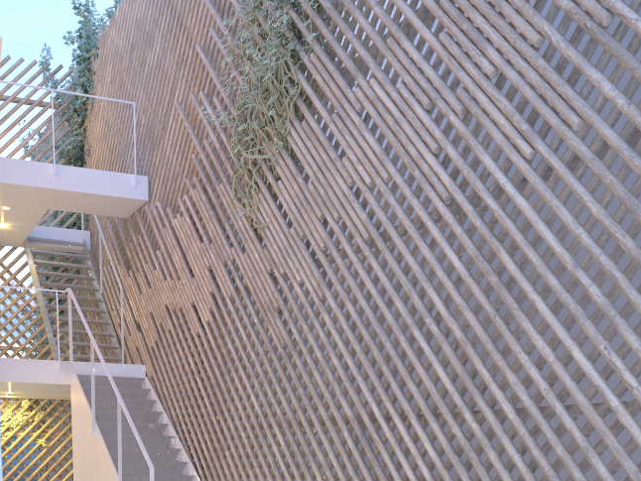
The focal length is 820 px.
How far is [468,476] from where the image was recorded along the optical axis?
296 centimetres

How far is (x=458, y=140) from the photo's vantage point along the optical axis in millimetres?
3457

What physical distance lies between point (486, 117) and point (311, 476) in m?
1.74

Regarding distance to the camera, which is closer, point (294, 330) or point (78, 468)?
point (294, 330)

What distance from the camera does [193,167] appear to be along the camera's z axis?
5.87 metres

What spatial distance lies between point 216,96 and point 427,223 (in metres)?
2.39

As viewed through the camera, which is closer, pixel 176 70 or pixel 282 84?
pixel 282 84

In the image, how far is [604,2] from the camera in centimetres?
285

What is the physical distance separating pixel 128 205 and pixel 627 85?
14.9ft

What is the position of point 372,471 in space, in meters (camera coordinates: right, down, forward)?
(0.42, 1.66, 6.17)

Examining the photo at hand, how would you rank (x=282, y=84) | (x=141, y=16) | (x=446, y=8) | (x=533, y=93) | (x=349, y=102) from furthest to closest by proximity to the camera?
(x=141, y=16), (x=282, y=84), (x=349, y=102), (x=446, y=8), (x=533, y=93)

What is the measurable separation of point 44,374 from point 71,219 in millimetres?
2511

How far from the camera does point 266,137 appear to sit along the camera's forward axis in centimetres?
471

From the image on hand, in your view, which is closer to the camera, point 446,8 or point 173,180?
point 446,8

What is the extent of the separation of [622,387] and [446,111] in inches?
51.8

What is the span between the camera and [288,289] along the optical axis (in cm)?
439

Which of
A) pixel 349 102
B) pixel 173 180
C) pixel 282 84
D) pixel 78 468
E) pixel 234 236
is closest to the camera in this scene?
pixel 349 102

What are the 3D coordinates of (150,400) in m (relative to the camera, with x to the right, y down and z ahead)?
(-1.21, 1.06, 5.89)

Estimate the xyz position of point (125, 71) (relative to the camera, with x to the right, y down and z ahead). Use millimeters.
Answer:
(-1511, -1190, 7298)

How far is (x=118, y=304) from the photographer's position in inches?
275

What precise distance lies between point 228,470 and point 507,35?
2730mm

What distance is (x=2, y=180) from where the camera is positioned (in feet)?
20.2

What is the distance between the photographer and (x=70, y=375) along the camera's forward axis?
5.88 m
